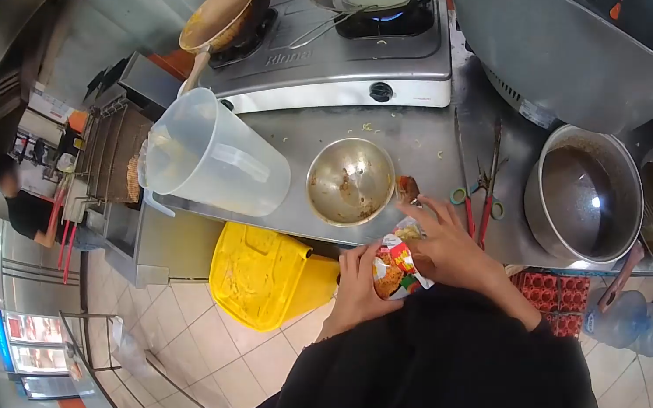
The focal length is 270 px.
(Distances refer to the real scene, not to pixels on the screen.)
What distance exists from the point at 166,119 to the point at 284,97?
26.8cm

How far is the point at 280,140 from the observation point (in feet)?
2.107

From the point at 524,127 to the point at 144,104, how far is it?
3.547ft

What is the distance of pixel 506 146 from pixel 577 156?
0.168 m

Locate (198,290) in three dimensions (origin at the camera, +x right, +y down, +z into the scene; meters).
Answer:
(-0.889, 0.590, 1.644)

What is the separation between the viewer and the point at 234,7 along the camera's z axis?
0.601 meters

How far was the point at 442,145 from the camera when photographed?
1.602 ft

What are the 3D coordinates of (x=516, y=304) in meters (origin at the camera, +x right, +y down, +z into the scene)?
(0.234, 0.127, 0.256)

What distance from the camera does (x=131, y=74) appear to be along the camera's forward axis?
0.604m

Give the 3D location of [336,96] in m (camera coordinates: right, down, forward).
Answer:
(0.018, -0.226, 0.534)

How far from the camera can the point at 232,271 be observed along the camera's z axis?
99.7 centimetres

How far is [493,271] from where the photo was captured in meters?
0.263

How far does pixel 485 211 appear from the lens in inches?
16.64

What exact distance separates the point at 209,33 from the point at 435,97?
64.1 centimetres

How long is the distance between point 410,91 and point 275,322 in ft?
2.658

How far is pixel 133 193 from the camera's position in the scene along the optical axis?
2.496 feet

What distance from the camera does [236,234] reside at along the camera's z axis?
3.248 feet

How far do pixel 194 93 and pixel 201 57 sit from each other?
7.17 inches
